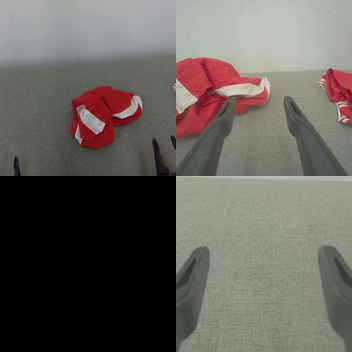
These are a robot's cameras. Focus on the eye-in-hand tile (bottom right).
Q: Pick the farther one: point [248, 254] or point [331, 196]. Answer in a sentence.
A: Between point [248, 254] and point [331, 196], the greater distance from the camera belongs to point [331, 196].
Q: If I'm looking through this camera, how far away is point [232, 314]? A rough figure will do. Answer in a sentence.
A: From the lens, point [232, 314] is about 217 millimetres away.
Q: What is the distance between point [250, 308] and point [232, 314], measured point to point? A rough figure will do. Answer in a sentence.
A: Going straight from point [250, 308] to point [232, 314] covers 15 millimetres.
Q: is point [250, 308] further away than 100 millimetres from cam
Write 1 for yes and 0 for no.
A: 1
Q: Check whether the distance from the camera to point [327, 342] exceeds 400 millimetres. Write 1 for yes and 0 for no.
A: 0
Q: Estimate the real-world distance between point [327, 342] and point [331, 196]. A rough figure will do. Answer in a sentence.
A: The real-world distance between point [327, 342] and point [331, 196] is approximately 250 millimetres.
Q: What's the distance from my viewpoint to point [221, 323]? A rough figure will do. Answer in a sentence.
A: From the lens, point [221, 323] is about 210 millimetres away.
